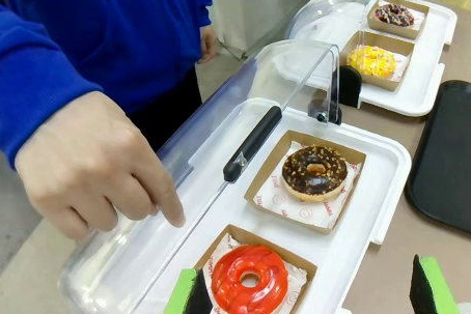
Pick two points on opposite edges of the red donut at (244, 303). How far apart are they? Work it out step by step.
Physical size ≈ 8.8 cm
Edges: (212, 282), (287, 282)
Apparent size = 287 - 212 = 75 px
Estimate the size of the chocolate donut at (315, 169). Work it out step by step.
Physical size ≈ 9.1 cm
Edges: (282, 174), (347, 174)
Apparent size = 347 - 282 = 65 px
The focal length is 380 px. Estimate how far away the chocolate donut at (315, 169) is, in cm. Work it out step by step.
Distance from the camera = focal length · physical size / apparent size = 380 · 9.1 / 65 = 53.2 cm
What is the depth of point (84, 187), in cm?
23.7
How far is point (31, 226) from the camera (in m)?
1.548
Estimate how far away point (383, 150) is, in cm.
56.7
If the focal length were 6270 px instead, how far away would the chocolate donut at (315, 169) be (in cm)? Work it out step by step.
Distance from the camera = focal length · physical size / apparent size = 6270 · 9.1 / 65 = 877.8 cm
